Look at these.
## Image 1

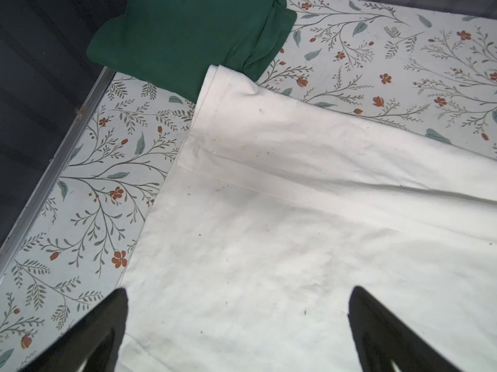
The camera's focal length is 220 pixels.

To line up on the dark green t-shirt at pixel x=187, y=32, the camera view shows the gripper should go up.
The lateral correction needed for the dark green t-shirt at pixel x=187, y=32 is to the left.
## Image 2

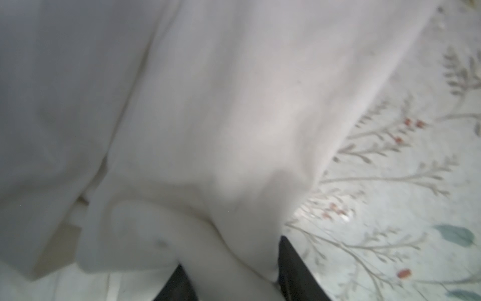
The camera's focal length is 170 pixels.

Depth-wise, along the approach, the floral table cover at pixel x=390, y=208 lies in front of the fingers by ten millimetres.
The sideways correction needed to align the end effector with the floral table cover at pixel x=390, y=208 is eighty-seven millimetres to the right.
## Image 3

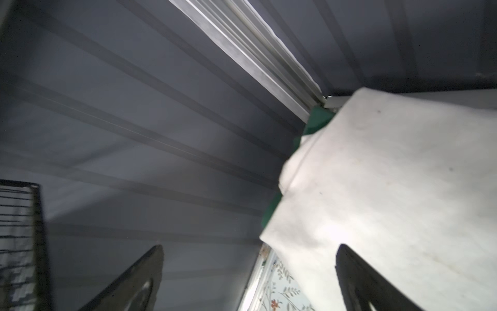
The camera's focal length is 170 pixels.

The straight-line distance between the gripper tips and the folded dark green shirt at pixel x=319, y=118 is two hundred three millimetres.
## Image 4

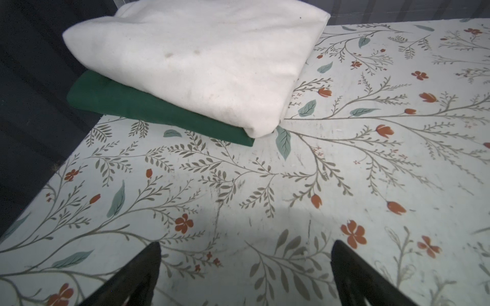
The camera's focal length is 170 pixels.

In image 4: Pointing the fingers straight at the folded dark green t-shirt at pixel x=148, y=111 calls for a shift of one hundred two millimetres to the left and forty-three millimetres up.
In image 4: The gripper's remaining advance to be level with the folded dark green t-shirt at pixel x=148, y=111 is one hundred twenty-three millimetres.
